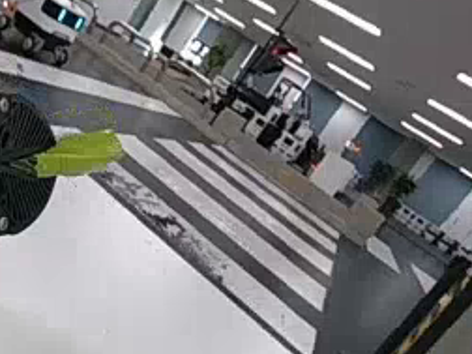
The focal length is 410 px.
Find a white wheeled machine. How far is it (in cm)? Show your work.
Pixel: (44, 14)
Edge pixels: (6, 0), (73, 40)
Size in the image = √((73 - 6)² + (40 - 0)²) = 78 px
True size ≈ 89.7 cm
Distance from the camera = focal length × true size / size in the image = 410 × 89.7 / 78 = 471.5 cm
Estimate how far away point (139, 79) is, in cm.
715.7
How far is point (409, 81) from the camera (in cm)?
719.1
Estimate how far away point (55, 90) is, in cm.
383.0
